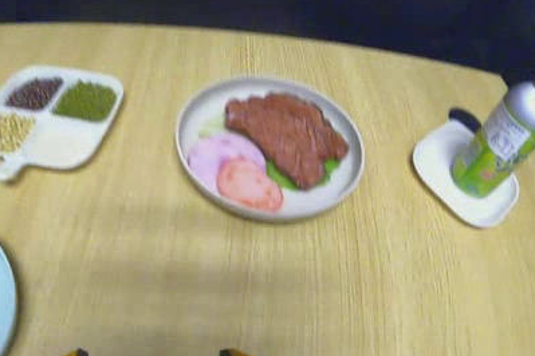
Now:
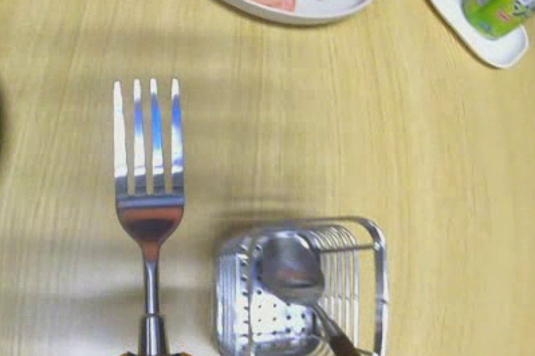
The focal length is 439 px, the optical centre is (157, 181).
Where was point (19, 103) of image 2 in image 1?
[35, 290]
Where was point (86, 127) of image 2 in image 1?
[92, 315]
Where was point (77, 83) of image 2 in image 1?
[85, 281]
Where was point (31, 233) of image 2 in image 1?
out of view
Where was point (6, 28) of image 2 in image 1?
[28, 223]
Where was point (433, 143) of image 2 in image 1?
[413, 316]
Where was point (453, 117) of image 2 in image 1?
[435, 286]
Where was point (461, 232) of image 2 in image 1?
out of view
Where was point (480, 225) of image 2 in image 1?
out of view
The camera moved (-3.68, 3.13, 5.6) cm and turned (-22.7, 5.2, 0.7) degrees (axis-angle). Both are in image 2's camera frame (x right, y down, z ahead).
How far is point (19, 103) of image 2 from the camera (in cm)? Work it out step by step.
Match in image 1: (35, 290)
Lens distortion: too large to triangulate
Estimated depth ≈ 32.7 cm
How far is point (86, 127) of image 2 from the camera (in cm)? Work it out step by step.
Match in image 1: (92, 315)
Lens distortion: too large to triangulate
Estimated depth ≈ 32.3 cm
